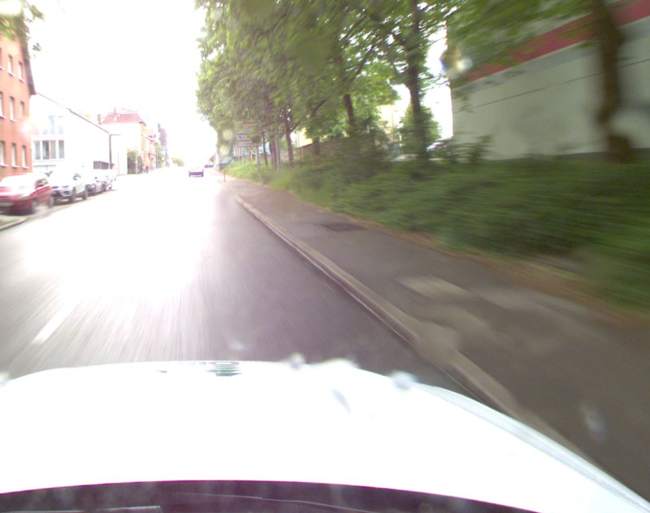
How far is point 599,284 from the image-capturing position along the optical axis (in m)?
5.96

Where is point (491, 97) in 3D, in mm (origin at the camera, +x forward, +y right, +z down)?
(25036, 7148, -7108)

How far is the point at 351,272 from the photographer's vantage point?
720cm

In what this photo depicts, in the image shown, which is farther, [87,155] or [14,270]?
[87,155]

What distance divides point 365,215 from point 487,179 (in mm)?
3074

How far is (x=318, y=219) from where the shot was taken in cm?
1315

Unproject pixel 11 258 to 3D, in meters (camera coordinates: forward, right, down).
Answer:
(7.91, -5.21, 0.13)

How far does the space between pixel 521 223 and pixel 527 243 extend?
0.85ft

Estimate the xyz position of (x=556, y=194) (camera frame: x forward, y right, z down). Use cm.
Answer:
(813, 302, -92)

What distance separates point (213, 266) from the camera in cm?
792

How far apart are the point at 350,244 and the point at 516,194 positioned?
8.39 ft

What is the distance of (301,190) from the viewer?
20.3 meters

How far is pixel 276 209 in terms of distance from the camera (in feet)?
53.6

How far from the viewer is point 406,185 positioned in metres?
12.4

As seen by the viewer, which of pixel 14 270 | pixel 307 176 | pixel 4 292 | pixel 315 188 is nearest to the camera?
pixel 4 292

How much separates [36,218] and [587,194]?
13220mm

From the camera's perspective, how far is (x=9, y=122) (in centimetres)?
2808

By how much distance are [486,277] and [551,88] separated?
17032mm

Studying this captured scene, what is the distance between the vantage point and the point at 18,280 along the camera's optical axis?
21.3 ft

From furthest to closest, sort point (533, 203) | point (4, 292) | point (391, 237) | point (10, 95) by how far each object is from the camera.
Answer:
point (10, 95) > point (391, 237) > point (533, 203) > point (4, 292)

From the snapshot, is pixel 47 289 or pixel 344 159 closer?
pixel 47 289

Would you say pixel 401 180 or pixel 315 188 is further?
pixel 315 188

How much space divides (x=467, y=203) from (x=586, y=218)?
1.70m
